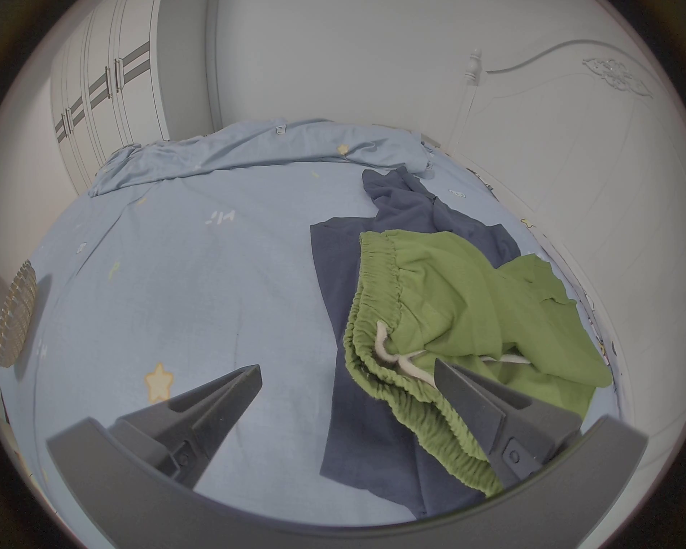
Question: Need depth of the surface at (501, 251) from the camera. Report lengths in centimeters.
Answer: 25.8 centimeters.

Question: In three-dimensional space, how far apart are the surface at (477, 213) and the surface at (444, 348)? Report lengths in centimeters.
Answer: 40.9 centimeters.

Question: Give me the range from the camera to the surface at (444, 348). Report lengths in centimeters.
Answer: 11.4 centimeters.

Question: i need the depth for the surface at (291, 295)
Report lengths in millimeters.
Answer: 188 millimeters.

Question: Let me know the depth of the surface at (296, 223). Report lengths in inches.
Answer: 10.4 inches.

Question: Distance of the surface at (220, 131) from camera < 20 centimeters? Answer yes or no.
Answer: No.

